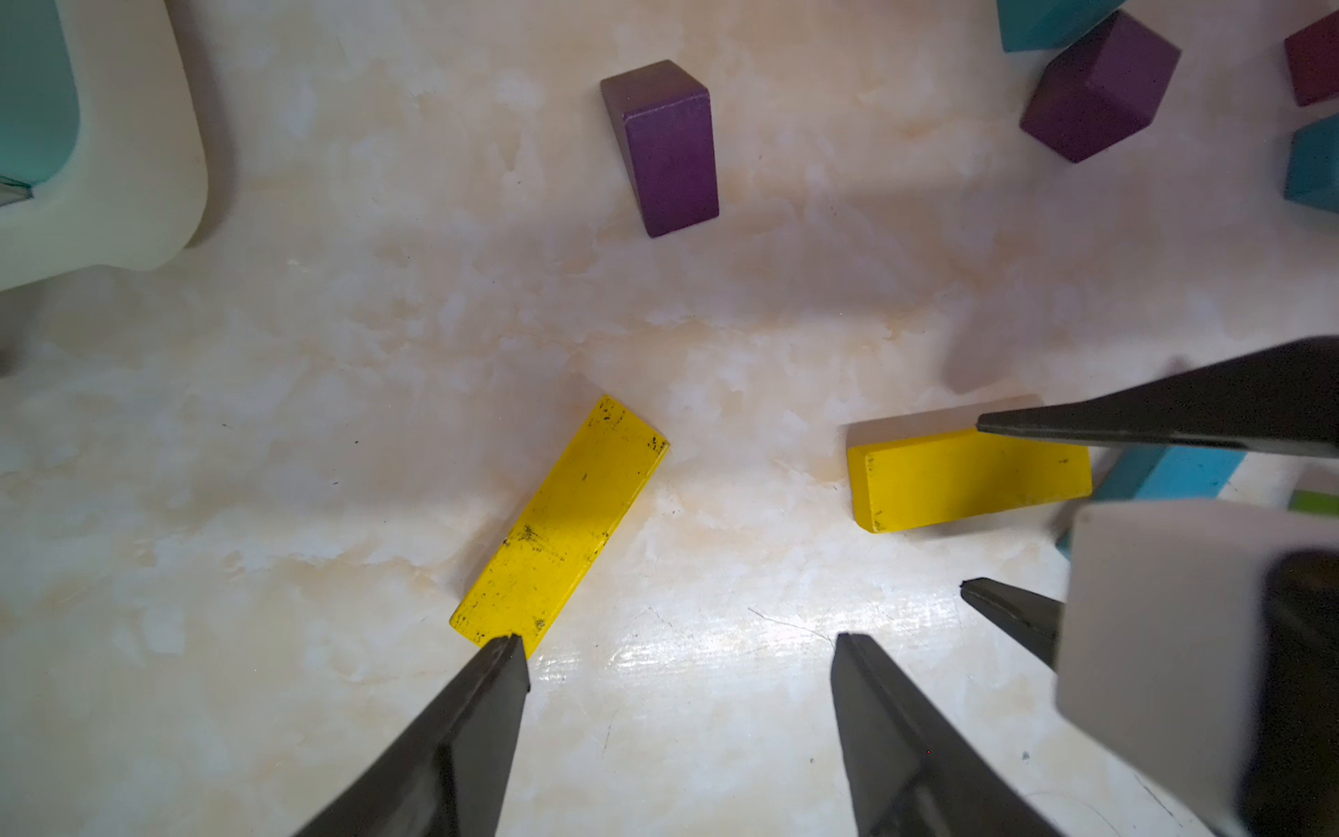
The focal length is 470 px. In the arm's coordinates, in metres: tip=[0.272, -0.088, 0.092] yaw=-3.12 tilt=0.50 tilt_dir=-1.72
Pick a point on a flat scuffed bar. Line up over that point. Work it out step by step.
Flat scuffed bar: pixel (563, 521)
Spot straight below the gripper: (654, 548)
Gap right in the picture: about -0.033 m
Gap up in the picture: about 0.014 m
Picture right, in the arm's axes = (cos(yaw), sin(yaw)) = (cos(-3.12), sin(-3.12)) = (-1.000, -0.022)
Picture up, in the arm's axes = (-sin(yaw), cos(yaw)) = (0.022, -1.000)
Move = gap right * picture right + gap up * picture up = -0.033 * (-1.000, -0.022) + 0.014 * (0.022, -1.000) = (0.033, -0.013) m
Goal = tip + move = (0.272, -0.088) + (0.033, -0.013) = (0.305, -0.101) m
Length of the move = sqrt(0.033^2 + (-0.013)^2) = 0.035 m
Already lined up (within 0.02 m)? 0.035 >= 0.02, so no
